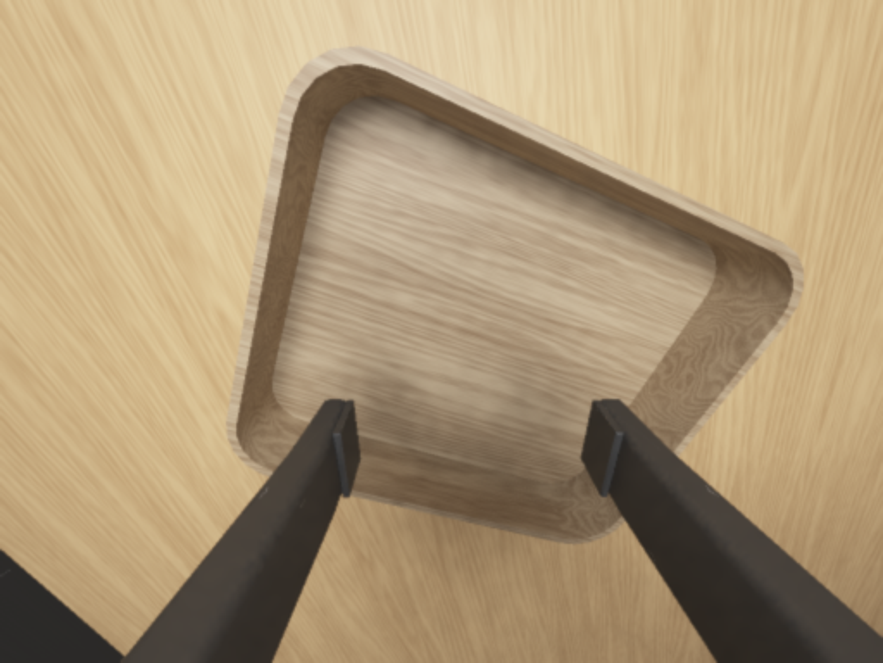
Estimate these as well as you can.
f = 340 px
Q: Along the hand's own axes, what displacement gets it to the tray at pixel (x=483, y=299)?
[A] 11 mm to the right; 21 mm down; 68 mm forward [B] 11 mm to the right; 21 mm up; 68 mm forward
A: [B]
Q: Determine the displacement, expressed in the gripper frame, that brings the fingertips to pixel (x=626, y=30).
[A] 60 mm to the left; 124 mm down; 73 mm forward [B] 60 mm to the left; 124 mm up; 73 mm forward [C] 60 mm to the right; 124 mm up; 73 mm forward [D] 60 mm to the right; 124 mm down; 73 mm forward
A: [C]
Q: Pixel (x=514, y=372) is on the left or the right of the end effector?
[A] right [B] left
A: [A]
Q: Distance from the jaw tips to pixel (x=564, y=422) along the approach axis?
[A] 39 mm [B] 21 mm [C] 71 mm [D] 129 mm
A: [C]
Q: Does the end effector need a leftward or rightward shift to align with pixel (x=564, y=422)?
[A] left [B] right
A: [B]
Q: Let me know the depth of pixel (x=514, y=372).
[A] 90 mm [B] 178 mm [C] 23 mm [D] 46 mm
A: [B]
